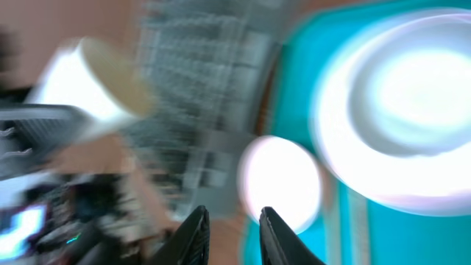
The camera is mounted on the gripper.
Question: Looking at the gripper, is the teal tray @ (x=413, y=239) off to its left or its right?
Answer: Right.

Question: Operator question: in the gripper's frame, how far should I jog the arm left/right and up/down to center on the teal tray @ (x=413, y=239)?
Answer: Right 17.4 centimetres, then down 12.0 centimetres.

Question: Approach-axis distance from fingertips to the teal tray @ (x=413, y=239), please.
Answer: Roughly 9.5 centimetres.

